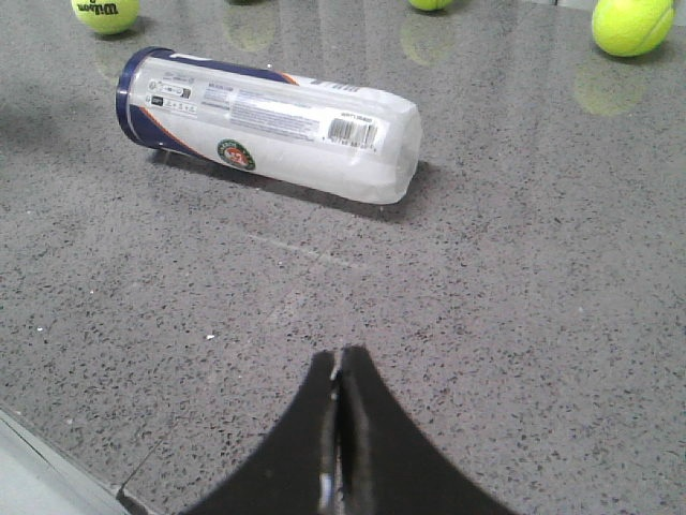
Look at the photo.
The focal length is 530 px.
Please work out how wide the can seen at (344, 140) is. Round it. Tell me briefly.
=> That'd be about 7 centimeters.
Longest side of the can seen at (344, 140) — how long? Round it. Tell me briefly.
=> Around 22 centimeters, longest side.
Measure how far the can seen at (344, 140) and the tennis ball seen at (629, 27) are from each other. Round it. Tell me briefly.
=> Best guess: 32 centimeters.
